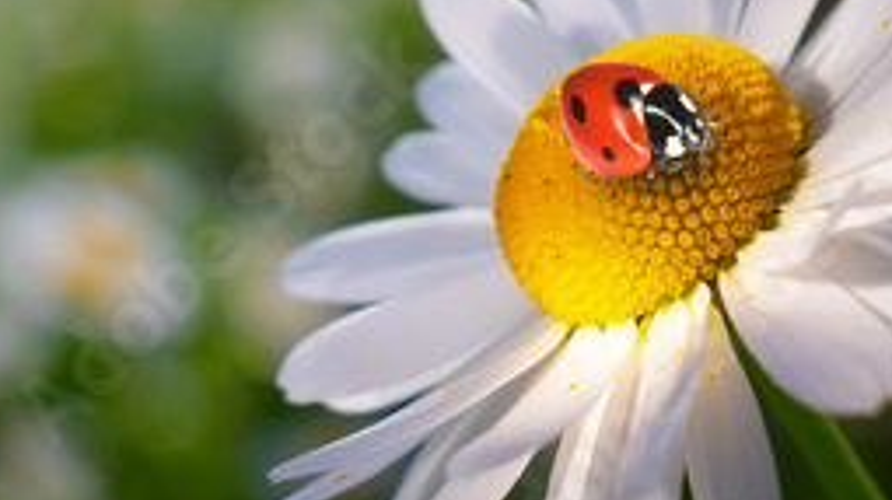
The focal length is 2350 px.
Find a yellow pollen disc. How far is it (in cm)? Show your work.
Pixel: (634, 218)
Opposite edges: (519, 281), (788, 96)
Span in the image = √((788 − 519)² + (281 − 96)²) = 326 px
True span ≈ 1.5 cm
Depth = focal length × true span / span in the image = 2350 × 1.5 / 326 = 10.8 cm
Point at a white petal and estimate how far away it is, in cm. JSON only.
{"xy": [641, 477], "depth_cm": 9.6}
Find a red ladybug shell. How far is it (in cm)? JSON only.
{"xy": [606, 117], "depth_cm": 10.6}
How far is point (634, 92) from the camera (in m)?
0.106
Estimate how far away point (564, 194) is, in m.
0.111
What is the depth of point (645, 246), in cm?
10.9
